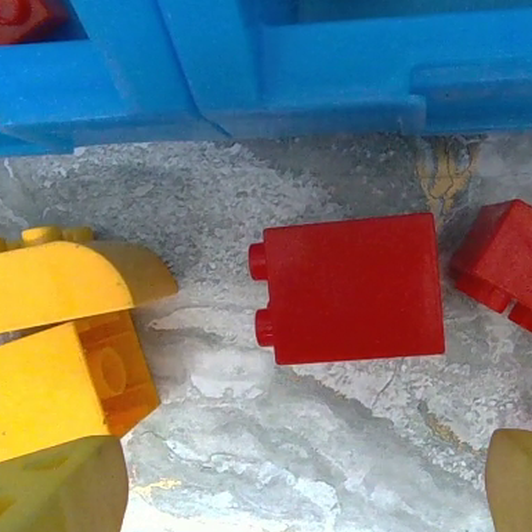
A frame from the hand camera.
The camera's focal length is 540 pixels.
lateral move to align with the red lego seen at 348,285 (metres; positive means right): +0.01
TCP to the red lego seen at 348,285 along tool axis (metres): 0.04
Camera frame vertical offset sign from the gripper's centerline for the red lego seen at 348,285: up
